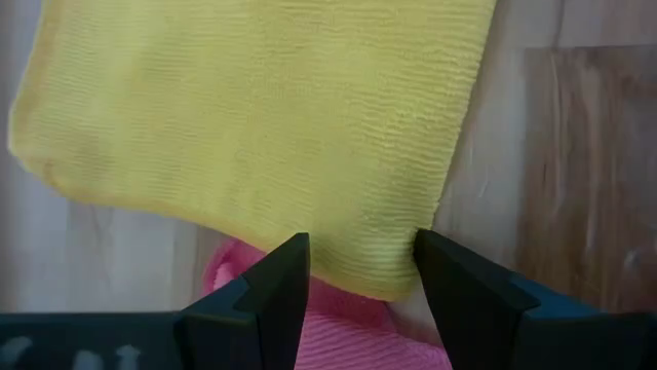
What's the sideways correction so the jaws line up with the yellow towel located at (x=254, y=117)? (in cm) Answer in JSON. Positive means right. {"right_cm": -4.0}
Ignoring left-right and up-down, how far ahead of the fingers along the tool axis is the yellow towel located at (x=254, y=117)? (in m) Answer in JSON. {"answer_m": 0.035}
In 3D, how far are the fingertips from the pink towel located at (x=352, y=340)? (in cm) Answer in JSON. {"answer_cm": 3.4}
